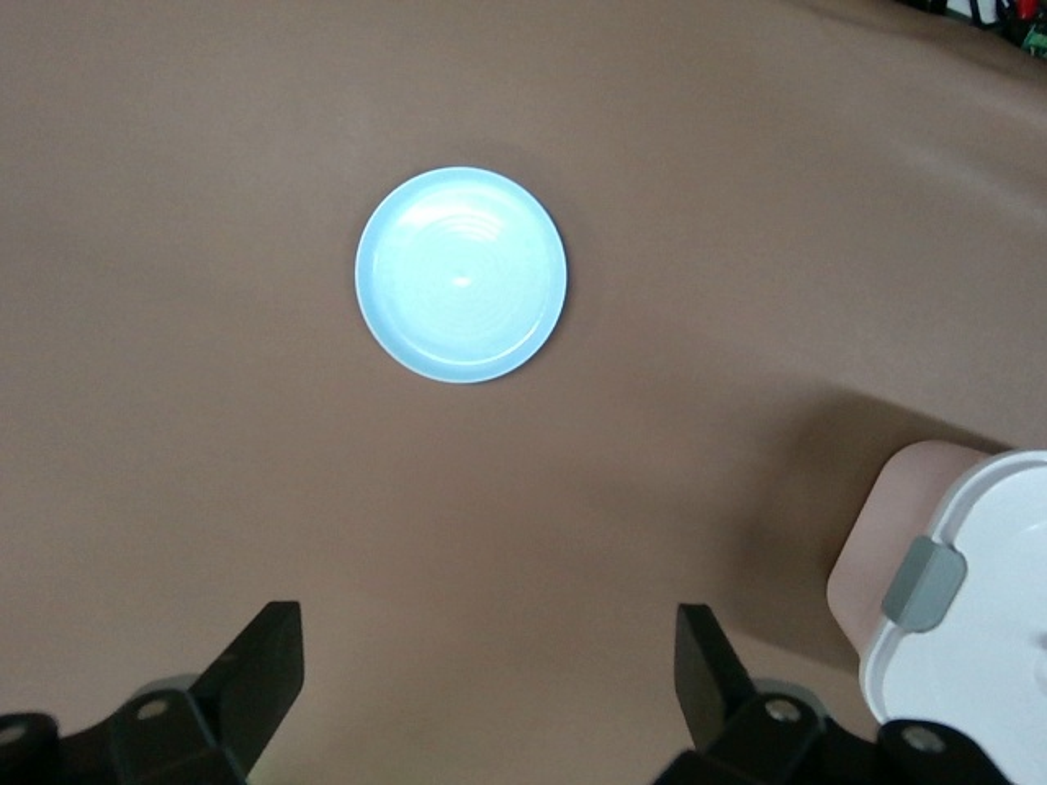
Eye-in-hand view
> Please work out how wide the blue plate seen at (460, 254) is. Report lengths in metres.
0.184 metres.
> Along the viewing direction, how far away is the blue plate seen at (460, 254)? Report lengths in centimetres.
55.9 centimetres.
